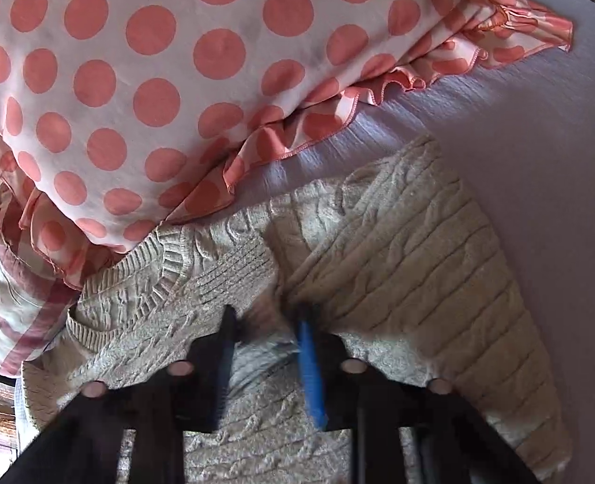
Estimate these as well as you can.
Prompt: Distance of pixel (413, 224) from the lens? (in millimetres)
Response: approximately 103 mm

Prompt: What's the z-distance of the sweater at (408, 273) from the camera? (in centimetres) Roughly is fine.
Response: approximately 10 cm

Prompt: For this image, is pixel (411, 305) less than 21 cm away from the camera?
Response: yes

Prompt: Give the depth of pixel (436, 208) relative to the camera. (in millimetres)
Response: approximately 97 mm

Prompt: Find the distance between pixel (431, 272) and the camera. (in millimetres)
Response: approximately 94 mm

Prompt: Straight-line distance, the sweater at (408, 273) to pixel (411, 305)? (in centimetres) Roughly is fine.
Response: approximately 1 cm

